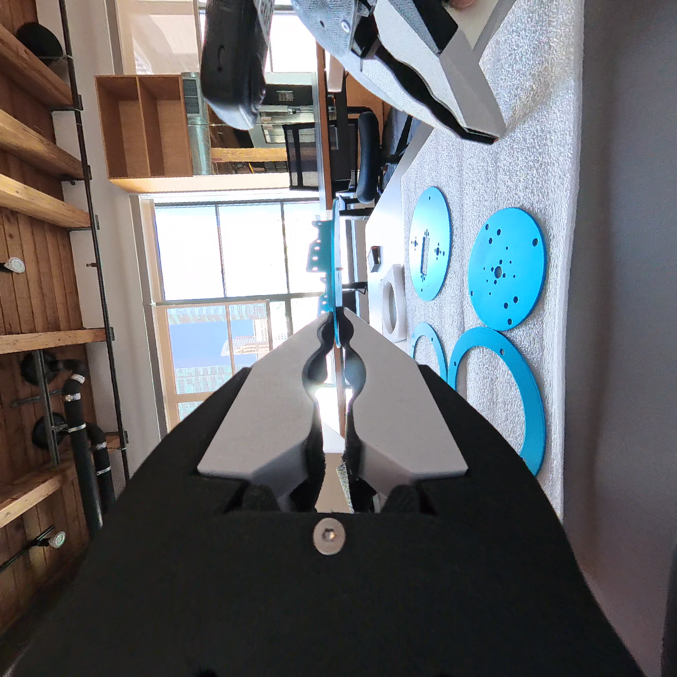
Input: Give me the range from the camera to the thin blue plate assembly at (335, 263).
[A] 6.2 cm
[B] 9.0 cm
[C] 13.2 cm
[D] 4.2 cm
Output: C
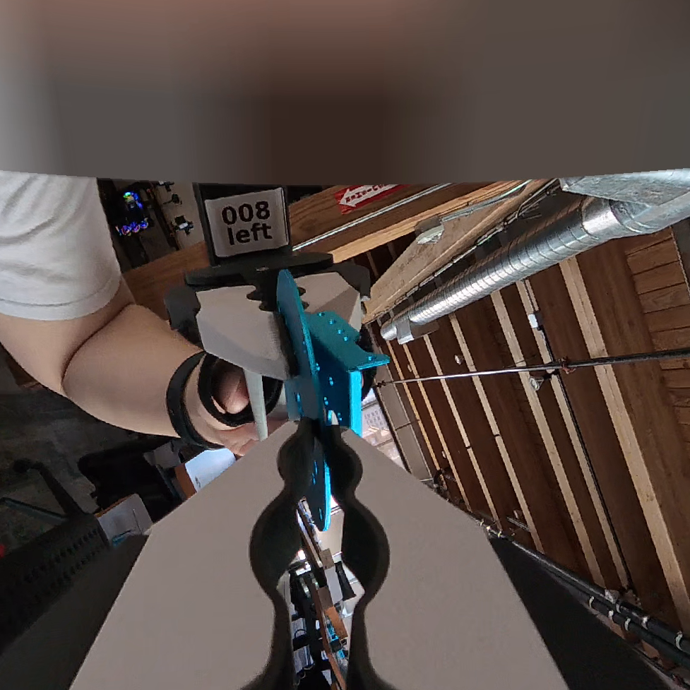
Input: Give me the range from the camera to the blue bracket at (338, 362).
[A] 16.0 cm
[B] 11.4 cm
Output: A
